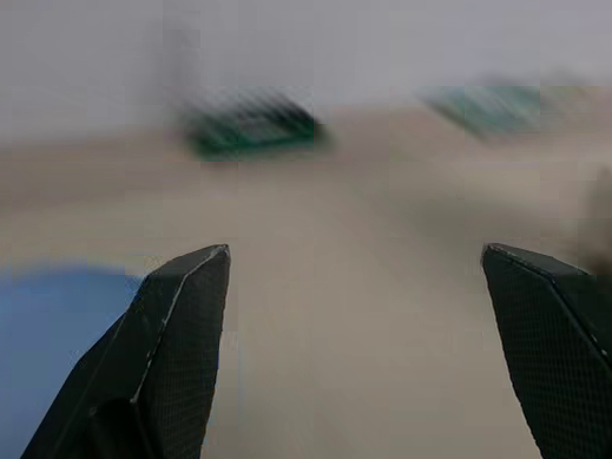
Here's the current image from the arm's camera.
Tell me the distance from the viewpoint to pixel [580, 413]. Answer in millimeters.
65 millimeters.
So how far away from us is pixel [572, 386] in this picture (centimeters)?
6.7 centimeters.
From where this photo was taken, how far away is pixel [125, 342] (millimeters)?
64 millimeters.
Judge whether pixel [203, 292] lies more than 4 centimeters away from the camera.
Yes.
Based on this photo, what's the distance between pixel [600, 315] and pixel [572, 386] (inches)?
0.4 inches.
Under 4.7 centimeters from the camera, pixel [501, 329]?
No.
